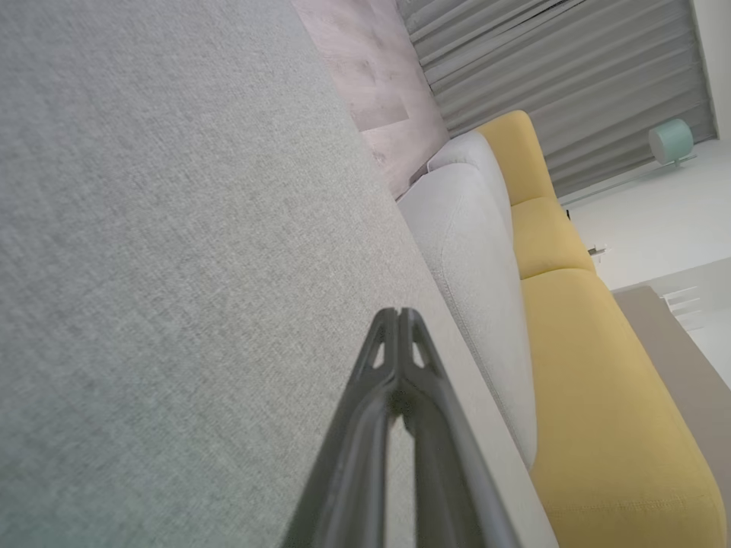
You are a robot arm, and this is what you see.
[INFO] point (375, 40) range from camera (metres): 2.1
[INFO] range to point (273, 43) (metres): 0.3
[INFO] point-to-point distance point (425, 139)–point (716, 147) (metres): 2.4
[INFO] estimated depth of point (425, 139) (metres): 2.4
[INFO] farther item, point (609, 459) vs point (489, 160): point (489, 160)
[INFO] Euclidean distance point (489, 160) to point (609, 459) (metres): 1.7
[INFO] distance point (375, 40) to point (70, 165) (metres): 2.4
[INFO] point (716, 147) z-depth (metres): 2.7
